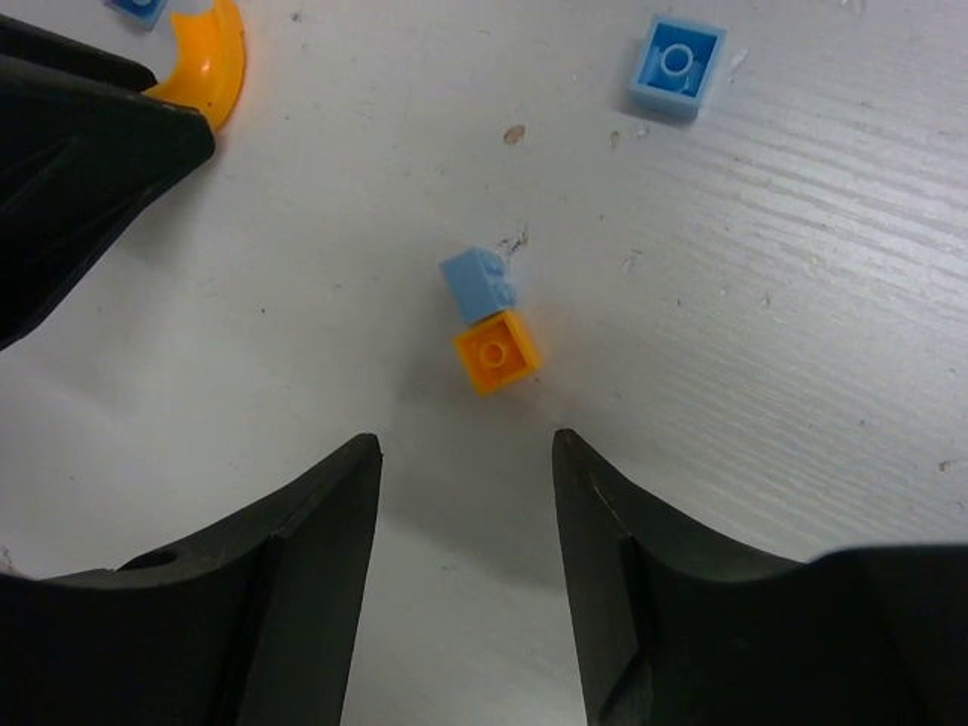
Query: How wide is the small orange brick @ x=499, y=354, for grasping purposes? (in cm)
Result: 1.7
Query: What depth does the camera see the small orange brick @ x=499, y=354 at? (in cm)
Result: 14.4
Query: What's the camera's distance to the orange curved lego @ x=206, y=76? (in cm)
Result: 16.0
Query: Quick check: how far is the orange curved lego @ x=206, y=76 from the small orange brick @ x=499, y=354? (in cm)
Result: 11.0
